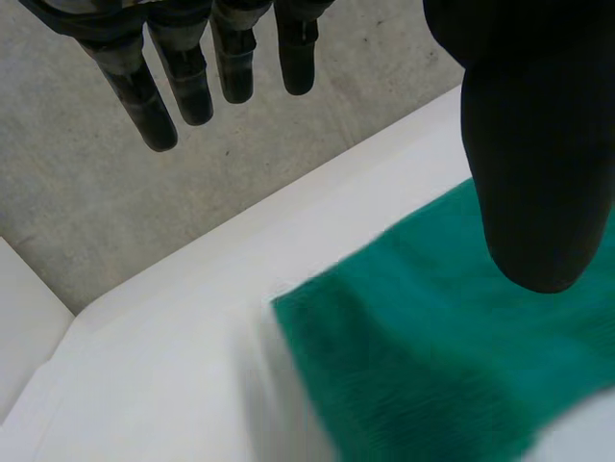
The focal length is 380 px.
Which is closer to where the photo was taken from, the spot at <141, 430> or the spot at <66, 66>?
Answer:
the spot at <141, 430>
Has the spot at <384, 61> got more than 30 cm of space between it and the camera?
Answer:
yep
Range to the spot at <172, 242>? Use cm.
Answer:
roughly 65 cm
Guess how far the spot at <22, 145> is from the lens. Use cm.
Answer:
roughly 55 cm
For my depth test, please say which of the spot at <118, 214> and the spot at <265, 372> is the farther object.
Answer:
the spot at <118, 214>
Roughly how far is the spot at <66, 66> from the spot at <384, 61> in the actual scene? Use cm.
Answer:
roughly 51 cm
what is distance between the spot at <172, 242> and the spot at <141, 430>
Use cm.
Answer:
roughly 42 cm
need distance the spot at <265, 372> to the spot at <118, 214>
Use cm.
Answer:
roughly 47 cm
